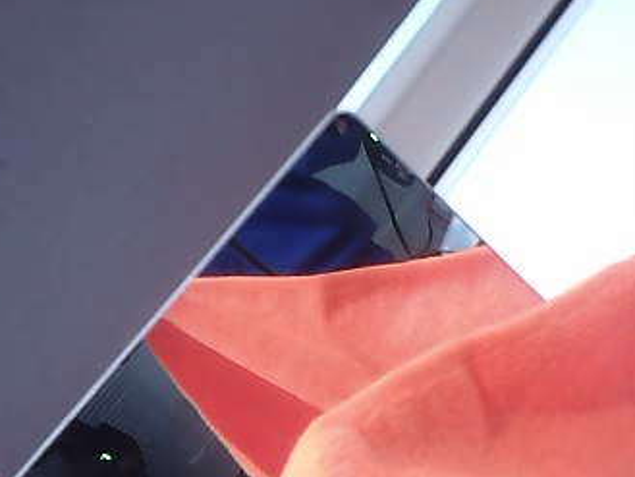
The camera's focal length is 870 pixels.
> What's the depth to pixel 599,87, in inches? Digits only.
20.8
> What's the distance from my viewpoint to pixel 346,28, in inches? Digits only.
25.8
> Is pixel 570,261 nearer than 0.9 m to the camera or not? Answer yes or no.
yes
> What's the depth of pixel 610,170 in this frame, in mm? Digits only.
480
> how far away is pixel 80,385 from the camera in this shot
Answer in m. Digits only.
0.598
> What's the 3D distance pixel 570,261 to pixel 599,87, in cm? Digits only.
13.2
